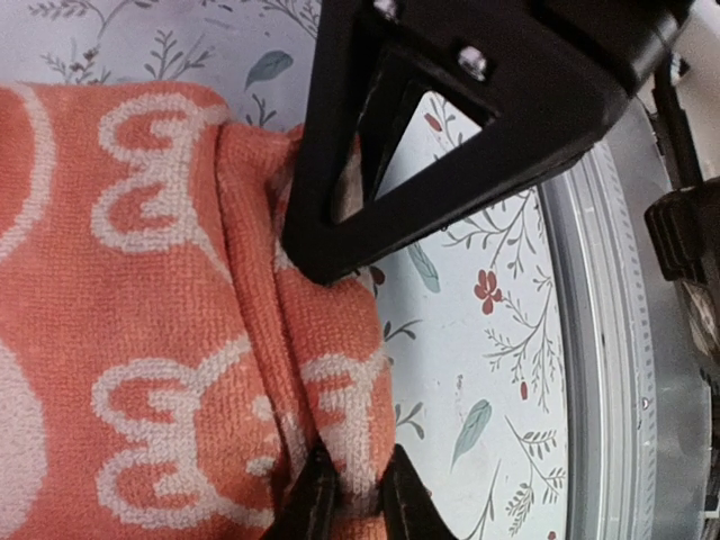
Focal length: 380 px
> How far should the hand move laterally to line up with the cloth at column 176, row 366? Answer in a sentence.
To line the gripper up with the cloth at column 176, row 366, it needs to move 3.8 cm to the left.
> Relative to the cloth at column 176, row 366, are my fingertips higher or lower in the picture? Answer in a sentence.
In the picture, the fingertips appear lower than the cloth at column 176, row 366.
